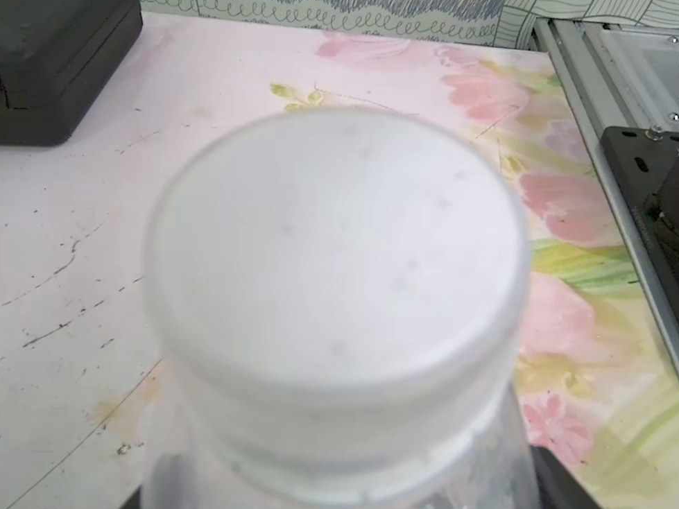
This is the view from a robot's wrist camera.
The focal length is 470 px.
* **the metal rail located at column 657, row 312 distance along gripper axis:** 14 cm
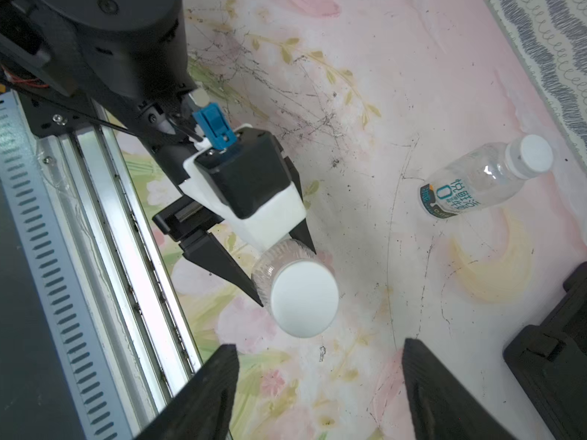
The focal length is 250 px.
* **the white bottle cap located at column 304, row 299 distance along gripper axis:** 4 cm
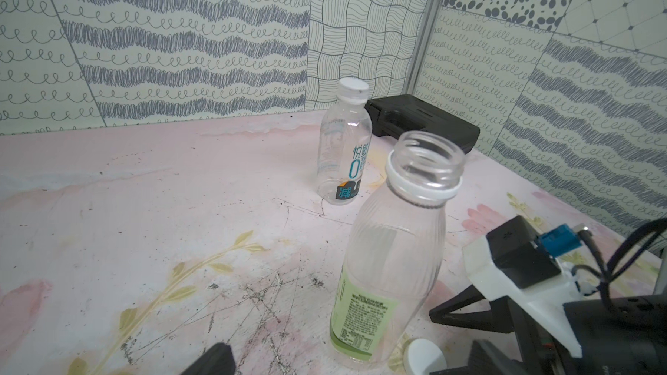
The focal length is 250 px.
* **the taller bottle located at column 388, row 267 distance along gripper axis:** 5 cm
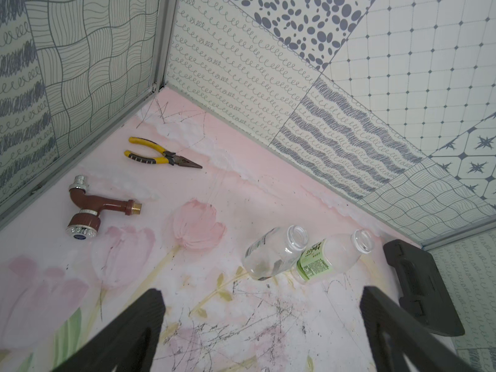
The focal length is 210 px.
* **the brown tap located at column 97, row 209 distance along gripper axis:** 23 cm
